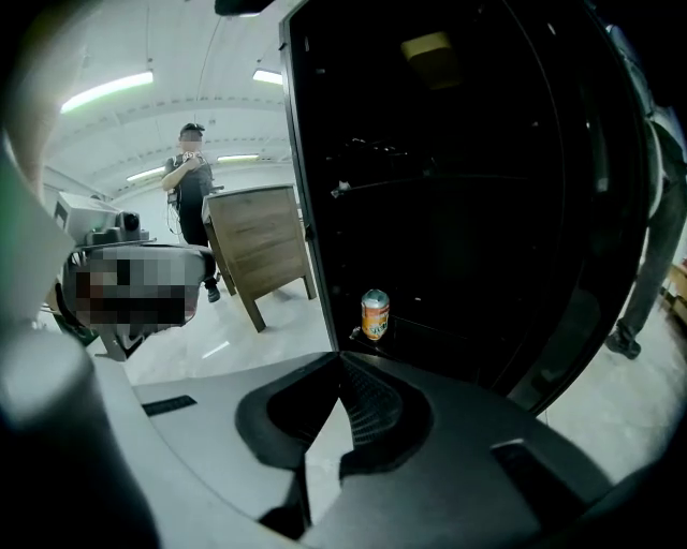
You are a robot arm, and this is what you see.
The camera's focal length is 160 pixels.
(1) How much jaw opening does the orange soda can require? Use centimeters. Number only.
Solution: 6.5
(2) what is distance of the wooden cabinet to the camera
Use centimeters. Number only.
Solution: 81.5
(3) please estimate depth for the orange soda can
Use centimeters. Number only.
Solution: 36.9
